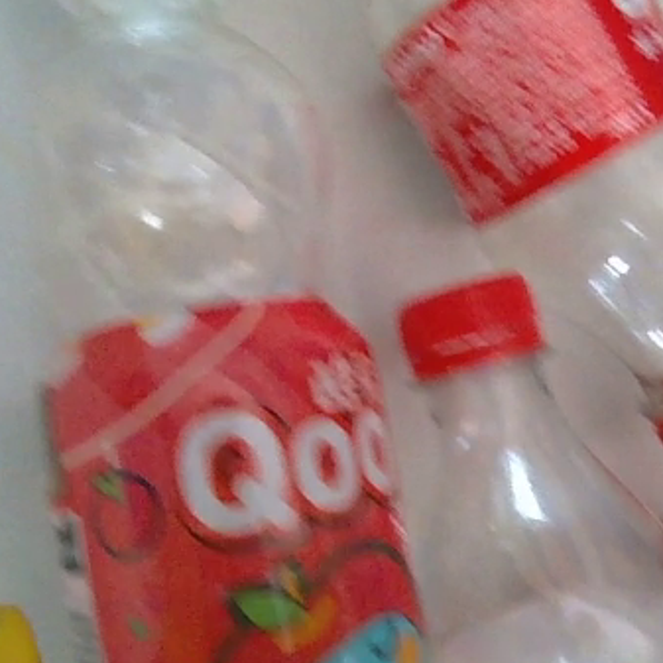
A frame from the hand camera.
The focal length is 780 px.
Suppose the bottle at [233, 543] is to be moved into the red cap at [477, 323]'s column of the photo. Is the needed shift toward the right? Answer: yes
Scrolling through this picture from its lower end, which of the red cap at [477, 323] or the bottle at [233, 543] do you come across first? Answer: the bottle
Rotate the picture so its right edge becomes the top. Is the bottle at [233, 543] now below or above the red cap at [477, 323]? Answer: below
